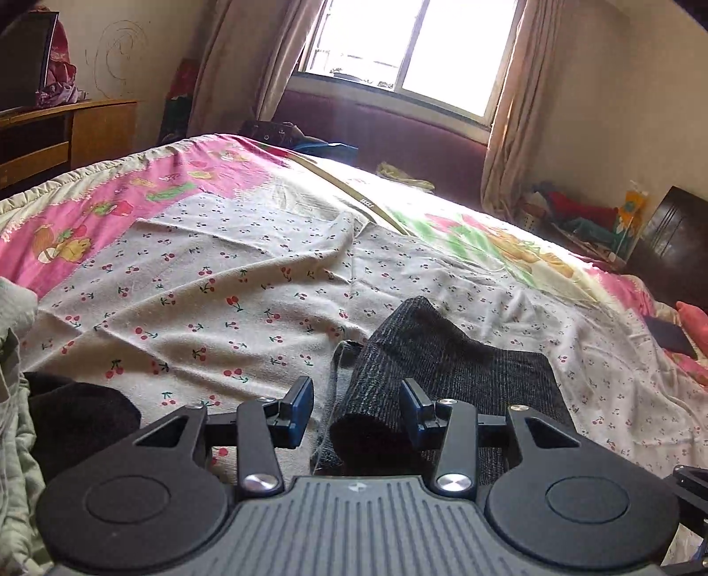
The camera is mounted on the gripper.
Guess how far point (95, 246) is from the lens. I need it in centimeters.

That's 27.9 cm.

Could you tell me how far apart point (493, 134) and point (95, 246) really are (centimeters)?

About 208.2 cm.

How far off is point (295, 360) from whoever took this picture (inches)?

9.9 in from the camera.

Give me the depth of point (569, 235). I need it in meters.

It's about 1.473 m away.

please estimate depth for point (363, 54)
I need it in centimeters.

Approximately 179.4 cm.

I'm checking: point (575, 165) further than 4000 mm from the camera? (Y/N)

N

